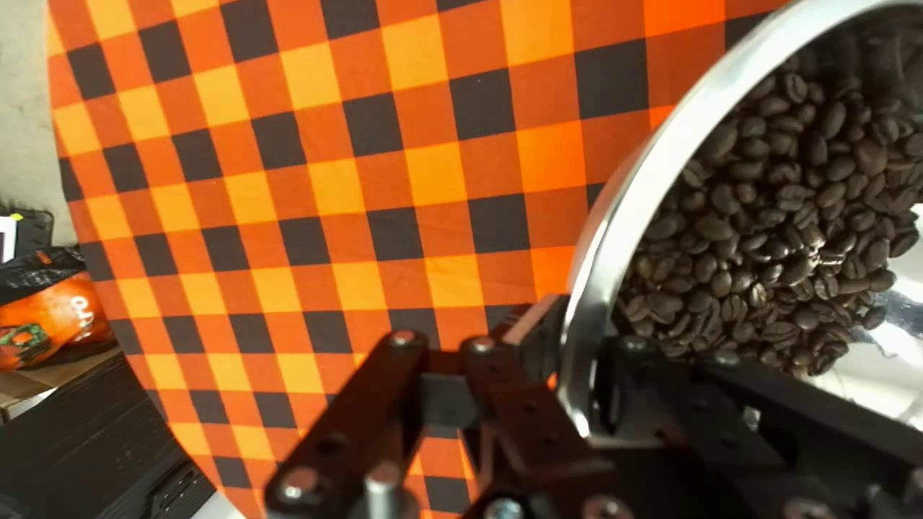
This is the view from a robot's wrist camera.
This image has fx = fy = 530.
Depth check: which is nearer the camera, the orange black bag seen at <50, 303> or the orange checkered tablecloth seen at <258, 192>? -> The orange checkered tablecloth, it seems.
